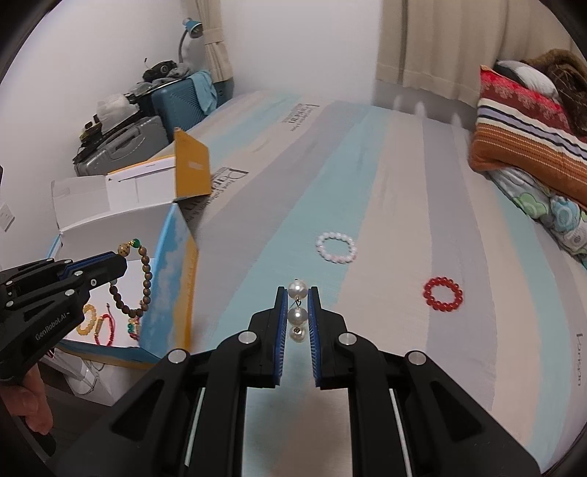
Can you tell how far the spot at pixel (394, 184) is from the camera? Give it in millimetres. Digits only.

550

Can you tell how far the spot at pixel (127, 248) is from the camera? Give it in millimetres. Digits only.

143

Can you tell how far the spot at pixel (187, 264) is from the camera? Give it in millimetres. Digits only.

341

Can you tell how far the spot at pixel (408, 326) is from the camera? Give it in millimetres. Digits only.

290

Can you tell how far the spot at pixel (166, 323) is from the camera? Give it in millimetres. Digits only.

232

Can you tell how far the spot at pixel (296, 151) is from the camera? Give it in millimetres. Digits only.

687

